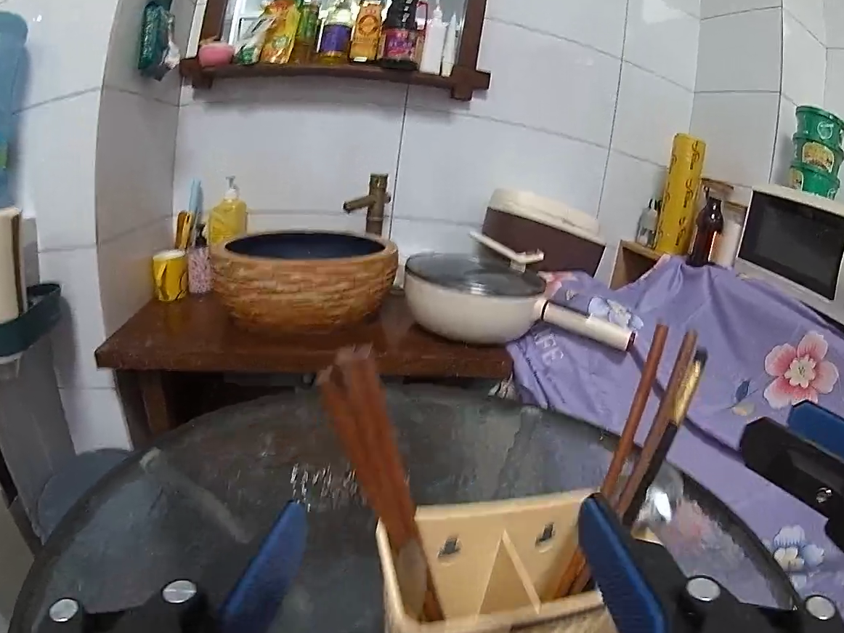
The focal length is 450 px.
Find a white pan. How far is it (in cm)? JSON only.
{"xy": [463, 298], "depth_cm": 76.8}
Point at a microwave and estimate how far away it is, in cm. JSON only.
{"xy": [801, 242], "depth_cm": 70.8}
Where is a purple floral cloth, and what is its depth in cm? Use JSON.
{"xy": [773, 354], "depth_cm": 70.4}
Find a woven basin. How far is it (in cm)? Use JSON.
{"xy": [281, 281], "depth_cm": 69.9}
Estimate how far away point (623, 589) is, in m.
0.081
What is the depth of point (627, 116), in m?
1.069
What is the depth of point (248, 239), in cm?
89.0
